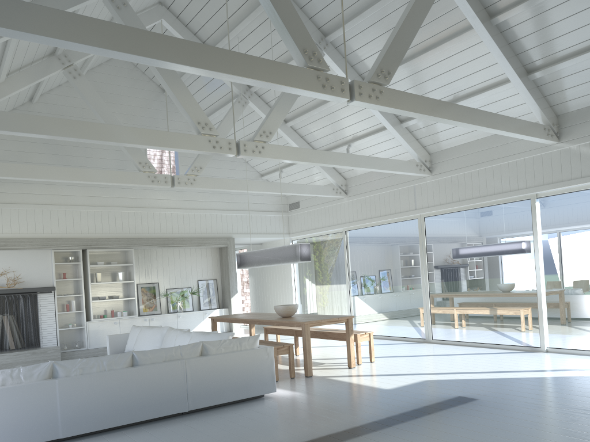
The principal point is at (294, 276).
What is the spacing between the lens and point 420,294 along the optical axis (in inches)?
379

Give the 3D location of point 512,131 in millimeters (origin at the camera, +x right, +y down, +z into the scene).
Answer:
(2852, -1906, 6660)

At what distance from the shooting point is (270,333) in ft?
31.4

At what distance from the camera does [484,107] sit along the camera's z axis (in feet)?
25.6

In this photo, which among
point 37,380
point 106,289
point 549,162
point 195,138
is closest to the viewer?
point 37,380

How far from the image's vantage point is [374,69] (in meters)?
5.27

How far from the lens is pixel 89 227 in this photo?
1018cm

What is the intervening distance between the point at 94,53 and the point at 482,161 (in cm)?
654

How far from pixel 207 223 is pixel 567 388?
8328mm

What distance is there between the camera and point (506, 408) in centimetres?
479

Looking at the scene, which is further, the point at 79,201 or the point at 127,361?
the point at 79,201

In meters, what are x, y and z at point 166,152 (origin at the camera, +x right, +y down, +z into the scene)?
(-3.74, -3.63, 14.80)

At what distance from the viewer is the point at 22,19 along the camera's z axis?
335cm

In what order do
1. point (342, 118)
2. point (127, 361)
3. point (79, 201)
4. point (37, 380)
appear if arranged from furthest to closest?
point (79, 201) > point (342, 118) > point (127, 361) > point (37, 380)

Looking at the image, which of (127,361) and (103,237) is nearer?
(127,361)

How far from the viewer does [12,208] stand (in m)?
9.38

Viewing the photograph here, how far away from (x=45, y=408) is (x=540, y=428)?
421cm

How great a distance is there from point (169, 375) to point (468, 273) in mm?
5686

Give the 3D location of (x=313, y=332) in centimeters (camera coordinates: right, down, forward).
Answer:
(31, 93, 847)

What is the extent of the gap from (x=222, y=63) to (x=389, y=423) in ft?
11.2

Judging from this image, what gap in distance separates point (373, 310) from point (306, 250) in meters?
3.67

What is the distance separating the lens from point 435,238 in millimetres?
9273

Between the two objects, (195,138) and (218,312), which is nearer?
(195,138)
